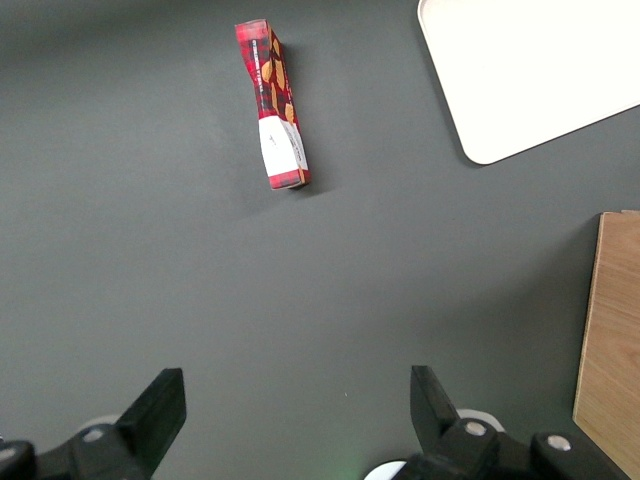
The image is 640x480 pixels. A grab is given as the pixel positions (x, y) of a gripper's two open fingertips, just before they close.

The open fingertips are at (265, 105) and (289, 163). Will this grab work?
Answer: No

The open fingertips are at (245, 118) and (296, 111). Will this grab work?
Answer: Yes

